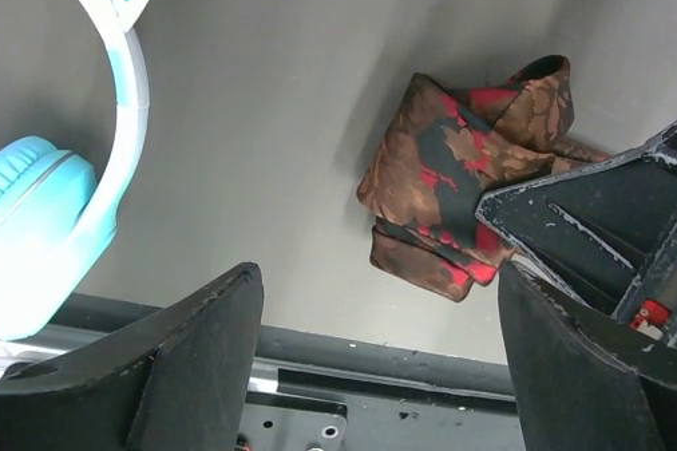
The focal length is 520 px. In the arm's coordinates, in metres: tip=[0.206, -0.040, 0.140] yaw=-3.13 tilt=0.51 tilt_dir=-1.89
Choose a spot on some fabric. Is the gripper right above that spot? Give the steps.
Fabric: pixel (455, 143)
Where the gripper would land: (334, 149)
Offset right in the picture ≈ 0.047 m
Offset up in the picture ≈ 0.013 m
Picture right, in the arm's axes = (cos(yaw), sin(yaw)) = (cos(-3.13), sin(-3.13)) = (-1.000, -0.012)
Picture up, in the arm's axes = (-sin(yaw), cos(yaw)) = (0.012, -1.000)
Move = offset right × picture right + offset up × picture up = 0.047 × (-1.000, -0.012) + 0.013 × (0.012, -1.000) = (-0.047, -0.014) m
Target = tip + move = (0.206, -0.040) + (-0.047, -0.014) = (0.159, -0.054) m
Distance to move = √((-0.047)² + (-0.014)²) = 0.049 m
Lined up (within 0.02 m)? 0.049 ≥ 0.02, so no
